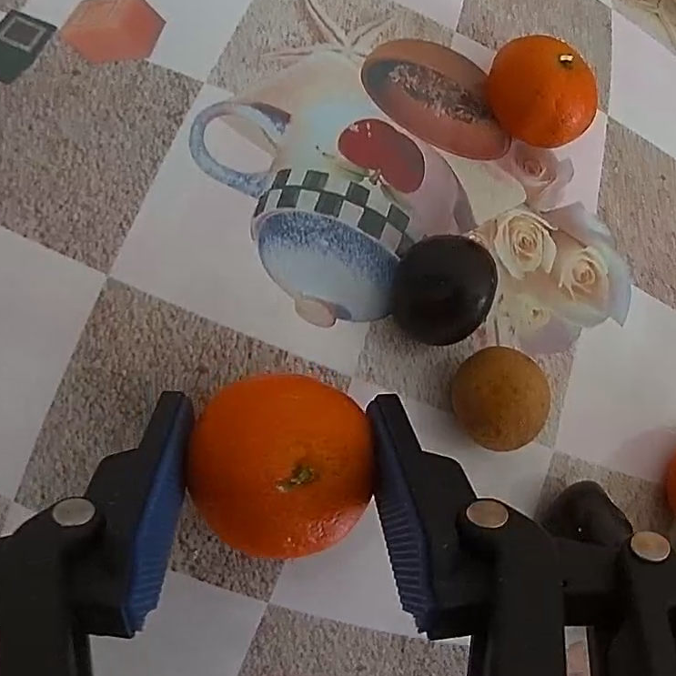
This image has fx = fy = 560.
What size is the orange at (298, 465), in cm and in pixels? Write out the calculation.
Physical size ≈ 3.5 cm
Opposite edges: (187, 465), (372, 465)
Apparent size = 372 - 187 = 185 px
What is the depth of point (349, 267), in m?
0.144
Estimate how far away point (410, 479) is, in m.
0.085
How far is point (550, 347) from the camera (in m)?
0.147
